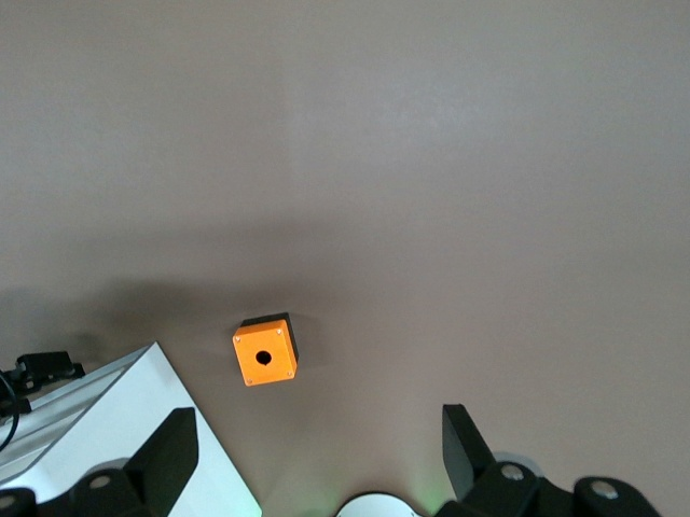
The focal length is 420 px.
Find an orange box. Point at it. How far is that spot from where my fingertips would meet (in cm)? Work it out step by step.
Where the fingertips would meet: pixel (320, 412), depth: about 16.4 cm
Orange box: pixel (266, 352), depth: about 59.6 cm
Forward = object depth - fingertip depth = 59.6 - 16.4 = 43.2 cm
Right of the fingertips: about -10.5 cm
Down from the fingertips: about 7.3 cm
Straight-line distance = sqrt(forward^2 + right^2 + down^2) = sqrt(43.2^2 + (-10.5)^2 + 7.3^2) = 45.1 cm
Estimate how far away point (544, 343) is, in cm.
64.7
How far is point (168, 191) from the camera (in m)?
0.590
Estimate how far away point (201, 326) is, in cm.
64.0
